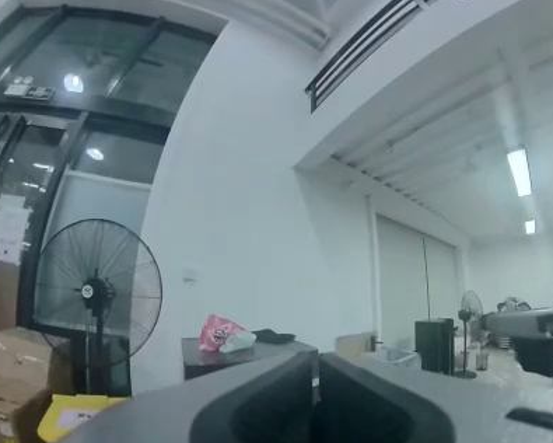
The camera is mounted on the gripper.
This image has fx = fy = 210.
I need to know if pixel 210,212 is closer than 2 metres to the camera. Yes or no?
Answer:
Yes.
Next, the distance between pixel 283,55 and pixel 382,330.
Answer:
4.04 metres.
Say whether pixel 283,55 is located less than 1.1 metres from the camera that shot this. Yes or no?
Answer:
No.
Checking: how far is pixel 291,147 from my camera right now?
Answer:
2.24 metres.
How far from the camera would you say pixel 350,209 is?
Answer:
2.38 metres.
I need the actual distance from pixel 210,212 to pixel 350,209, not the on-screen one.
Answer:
1.55 metres.
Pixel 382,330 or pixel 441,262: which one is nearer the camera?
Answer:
Pixel 382,330.
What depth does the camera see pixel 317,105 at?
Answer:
2.37 metres.
